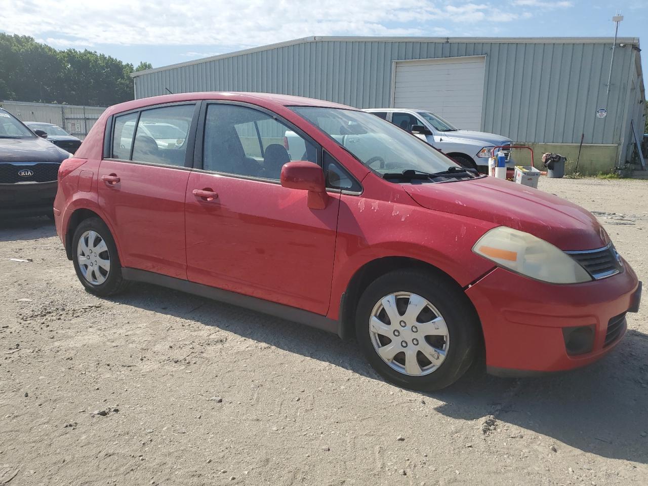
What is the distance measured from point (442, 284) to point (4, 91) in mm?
90154

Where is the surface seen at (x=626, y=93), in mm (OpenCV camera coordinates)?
(9713, -4787, 17047)

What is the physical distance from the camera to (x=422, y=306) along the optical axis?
2805 millimetres

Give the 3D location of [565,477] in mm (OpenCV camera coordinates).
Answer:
(1028, 998, 2258)

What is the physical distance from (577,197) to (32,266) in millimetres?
10538

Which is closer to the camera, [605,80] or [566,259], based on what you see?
[566,259]

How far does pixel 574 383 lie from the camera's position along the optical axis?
310cm

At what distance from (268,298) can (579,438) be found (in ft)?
6.30

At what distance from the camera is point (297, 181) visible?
3055 millimetres

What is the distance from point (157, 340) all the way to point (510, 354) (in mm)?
2305

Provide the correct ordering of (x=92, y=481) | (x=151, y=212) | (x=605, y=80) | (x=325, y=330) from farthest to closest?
1. (x=605, y=80)
2. (x=151, y=212)
3. (x=325, y=330)
4. (x=92, y=481)

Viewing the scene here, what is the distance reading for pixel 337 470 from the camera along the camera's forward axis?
90.1 inches

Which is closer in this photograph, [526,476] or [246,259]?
[526,476]

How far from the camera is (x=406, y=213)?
9.51ft

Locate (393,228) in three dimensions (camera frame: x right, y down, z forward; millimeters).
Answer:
(377, -82, 2898)

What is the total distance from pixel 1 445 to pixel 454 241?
7.72 ft

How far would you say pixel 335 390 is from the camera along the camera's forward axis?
300cm

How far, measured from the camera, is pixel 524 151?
1884cm

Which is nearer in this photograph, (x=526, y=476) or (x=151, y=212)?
(x=526, y=476)

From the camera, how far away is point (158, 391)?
294 cm

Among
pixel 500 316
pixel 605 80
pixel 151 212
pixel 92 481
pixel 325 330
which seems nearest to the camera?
pixel 92 481

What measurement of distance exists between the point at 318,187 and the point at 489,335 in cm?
124

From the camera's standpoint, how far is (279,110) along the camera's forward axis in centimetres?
351
